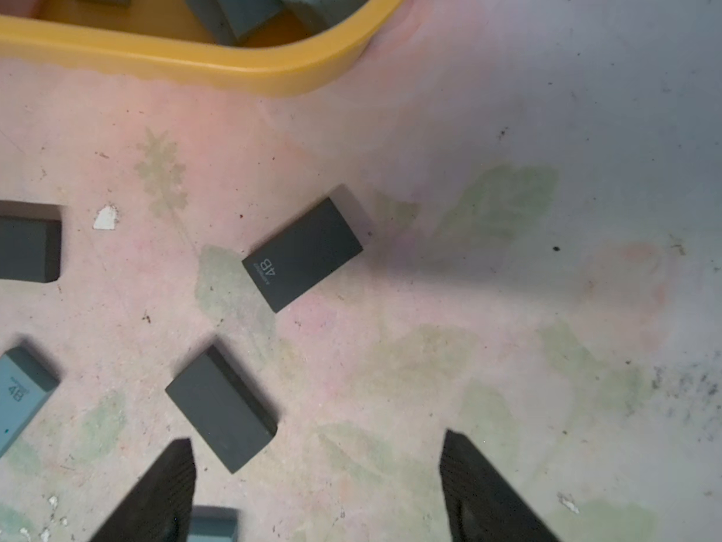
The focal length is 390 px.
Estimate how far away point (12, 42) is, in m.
0.11
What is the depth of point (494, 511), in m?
0.07
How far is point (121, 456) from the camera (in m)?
0.18
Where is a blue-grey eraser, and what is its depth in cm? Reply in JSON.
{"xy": [4, 403], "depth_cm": 16.9}
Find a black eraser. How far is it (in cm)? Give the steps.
Location: (316, 242)
Edges: (257, 287), (346, 223)
Apparent size = √((346 − 257)² + (287 − 223)²) = 110 px
True size ≈ 4.4 cm
Distance from the camera = focal length × true size ÷ apparent size = 390 × 4.4 ÷ 110 = 15.6 cm
